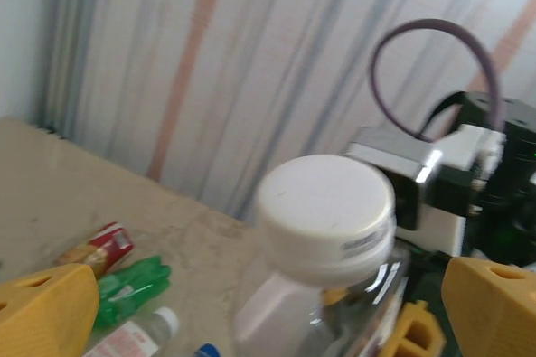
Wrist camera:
Are you pointing at the held bottle at pixel (325, 221) closely enough that the miss is under 0.0095 m? (Y/N) -> N.
The held bottle at pixel (325, 221) is how far from the camera, in m? No need to be exact. -> Approximately 0.09 m.
